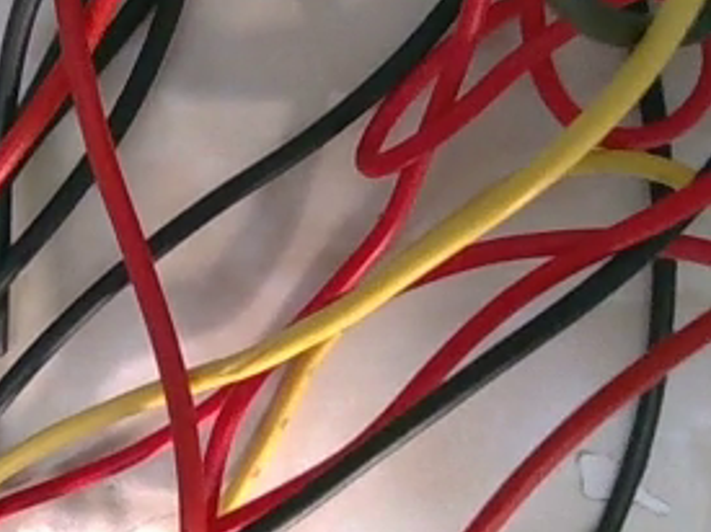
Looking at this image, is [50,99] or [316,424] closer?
[50,99]

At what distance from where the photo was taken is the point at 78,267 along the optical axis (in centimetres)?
14.2

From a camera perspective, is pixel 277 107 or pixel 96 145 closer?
pixel 96 145

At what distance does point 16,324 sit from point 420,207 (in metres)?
0.060

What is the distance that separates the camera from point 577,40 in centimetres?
14.5

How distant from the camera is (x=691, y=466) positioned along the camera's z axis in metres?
0.161

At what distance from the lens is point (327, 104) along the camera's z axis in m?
0.143

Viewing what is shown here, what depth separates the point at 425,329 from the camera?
15.1cm

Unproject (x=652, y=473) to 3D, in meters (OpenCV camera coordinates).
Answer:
(0.044, 0.031, 0.160)

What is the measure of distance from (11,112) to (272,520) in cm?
6.4

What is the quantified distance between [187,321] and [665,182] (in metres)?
0.068

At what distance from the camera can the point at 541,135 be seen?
14.7 cm

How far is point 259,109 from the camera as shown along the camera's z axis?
0.142m

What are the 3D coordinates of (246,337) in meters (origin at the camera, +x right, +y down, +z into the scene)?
(-0.016, 0.010, 0.147)

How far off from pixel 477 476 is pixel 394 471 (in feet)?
0.041

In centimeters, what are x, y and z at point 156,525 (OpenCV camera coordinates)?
(-3.0, 4.0, 15.1)

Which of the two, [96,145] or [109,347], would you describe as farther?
[109,347]

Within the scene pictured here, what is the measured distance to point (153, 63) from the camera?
135 mm

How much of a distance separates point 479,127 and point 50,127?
5.9 cm

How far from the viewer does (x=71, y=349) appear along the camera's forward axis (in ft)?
0.473
